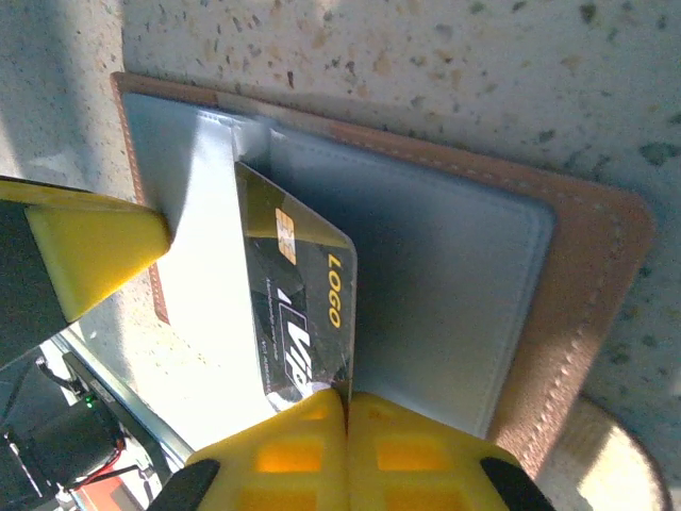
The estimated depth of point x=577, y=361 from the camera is 7.3 centimetres.
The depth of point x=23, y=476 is 34.2 centimetres.
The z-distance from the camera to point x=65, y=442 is 37.3 centimetres.
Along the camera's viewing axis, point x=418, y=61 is 7.3 centimetres out.
